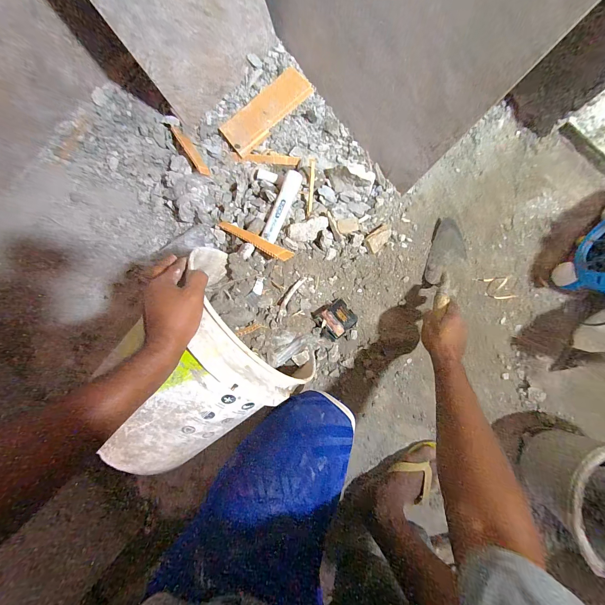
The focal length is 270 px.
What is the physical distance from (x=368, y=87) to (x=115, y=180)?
644 mm

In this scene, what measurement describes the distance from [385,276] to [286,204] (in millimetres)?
280

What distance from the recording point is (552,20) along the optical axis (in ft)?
1.059

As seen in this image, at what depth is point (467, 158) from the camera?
25.21 inches

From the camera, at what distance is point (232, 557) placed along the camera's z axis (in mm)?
379

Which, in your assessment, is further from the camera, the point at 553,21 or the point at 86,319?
the point at 86,319

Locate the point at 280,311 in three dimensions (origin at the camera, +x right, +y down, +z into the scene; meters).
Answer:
(-0.045, 0.018, 0.553)

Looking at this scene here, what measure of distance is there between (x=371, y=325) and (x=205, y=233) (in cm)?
45.0

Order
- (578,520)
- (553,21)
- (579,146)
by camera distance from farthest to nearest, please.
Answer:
(579,146) > (578,520) > (553,21)

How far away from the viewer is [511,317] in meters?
0.636

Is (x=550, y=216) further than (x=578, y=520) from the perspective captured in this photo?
Yes

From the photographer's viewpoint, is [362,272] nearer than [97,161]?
Yes

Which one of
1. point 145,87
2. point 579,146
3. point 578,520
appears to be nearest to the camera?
point 578,520

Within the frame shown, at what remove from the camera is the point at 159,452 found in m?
0.445

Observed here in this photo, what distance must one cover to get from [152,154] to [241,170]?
0.234 metres

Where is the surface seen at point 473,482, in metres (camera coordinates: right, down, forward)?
(0.222, 0.233, 0.355)

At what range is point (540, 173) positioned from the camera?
625 millimetres

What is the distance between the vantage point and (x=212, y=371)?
0.368 meters

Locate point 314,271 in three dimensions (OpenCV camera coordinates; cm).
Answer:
(2.7, -7.0, 61.4)

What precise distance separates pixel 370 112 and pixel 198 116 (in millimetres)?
422

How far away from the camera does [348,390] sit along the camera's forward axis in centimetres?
66.9

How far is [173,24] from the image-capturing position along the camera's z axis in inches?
21.08

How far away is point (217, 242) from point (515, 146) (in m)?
0.721
